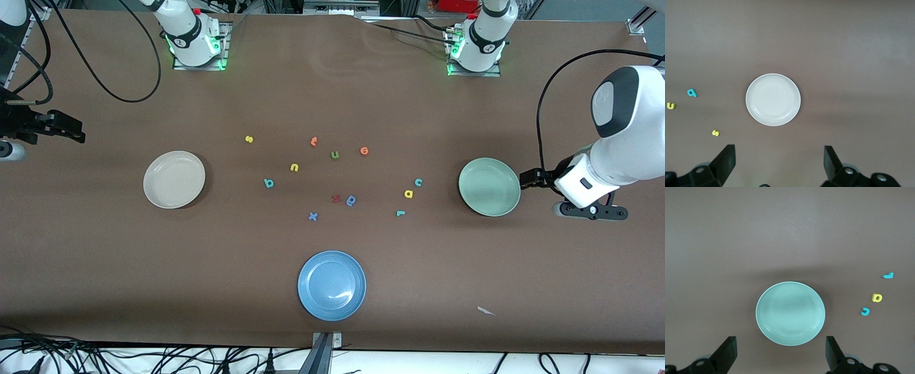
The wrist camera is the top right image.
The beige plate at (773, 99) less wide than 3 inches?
Nope
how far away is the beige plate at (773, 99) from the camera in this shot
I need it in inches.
22.4 inches
